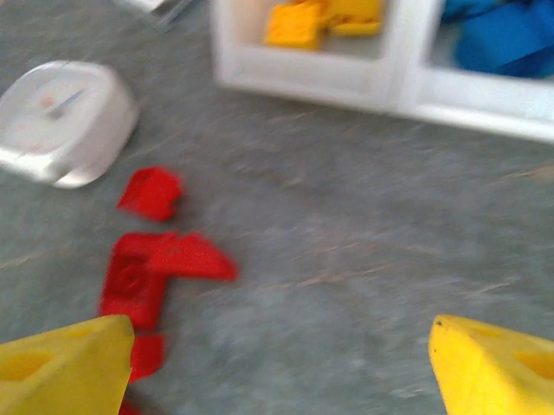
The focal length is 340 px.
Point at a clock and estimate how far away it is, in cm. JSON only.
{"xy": [70, 112], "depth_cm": 25.1}
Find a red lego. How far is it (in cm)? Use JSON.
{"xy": [152, 190], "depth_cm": 21.7}
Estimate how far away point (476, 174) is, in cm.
21.4
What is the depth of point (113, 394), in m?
0.08
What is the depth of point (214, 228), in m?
0.24
